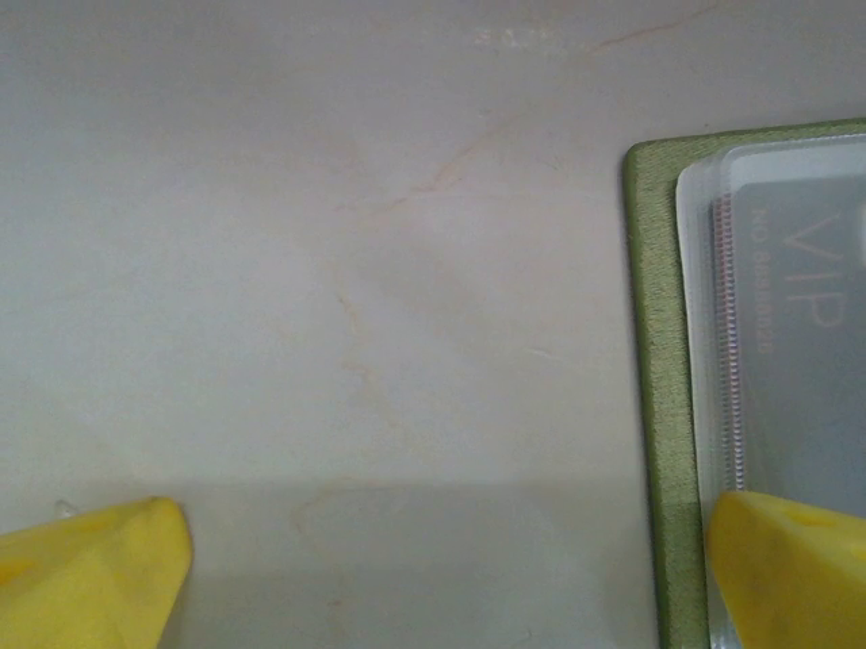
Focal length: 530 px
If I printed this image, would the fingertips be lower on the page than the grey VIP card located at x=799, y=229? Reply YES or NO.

YES.

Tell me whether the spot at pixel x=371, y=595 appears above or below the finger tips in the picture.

Below.

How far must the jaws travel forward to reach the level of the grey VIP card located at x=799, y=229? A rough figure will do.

Approx. 1 in.

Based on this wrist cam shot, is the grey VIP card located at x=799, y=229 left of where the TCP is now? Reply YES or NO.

NO.

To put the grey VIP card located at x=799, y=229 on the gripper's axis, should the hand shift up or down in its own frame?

Up.

